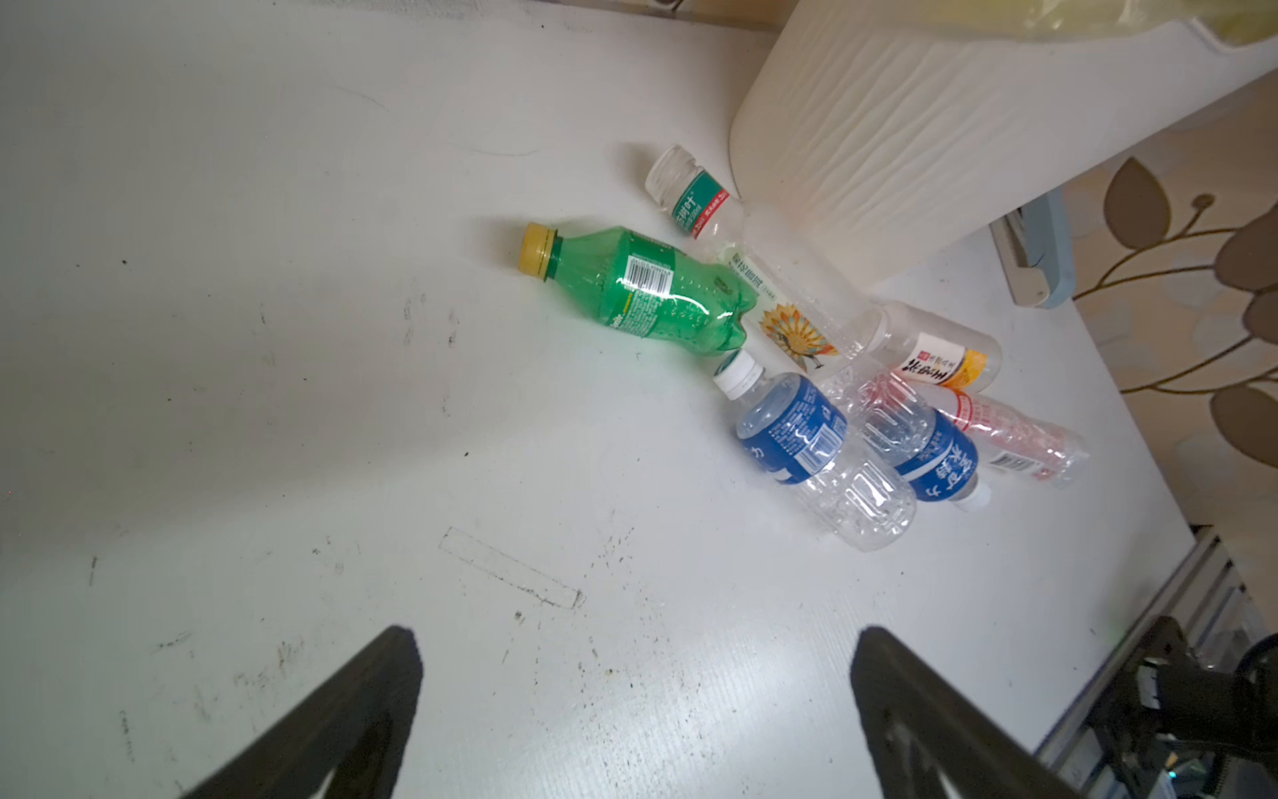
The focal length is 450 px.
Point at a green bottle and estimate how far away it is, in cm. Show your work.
Position in the image: (659, 295)
Edge pixels: (523, 240), (741, 325)
Size in the image = √((741 - 523)² + (325 - 240)²) = 234 px
Real size ≈ 15.1 cm
Distance from the camera = focal length × real size / size in the image = 450 × 15.1 / 234 = 29.0 cm
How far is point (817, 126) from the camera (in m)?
0.327
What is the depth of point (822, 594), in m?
0.334
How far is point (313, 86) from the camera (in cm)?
29.3
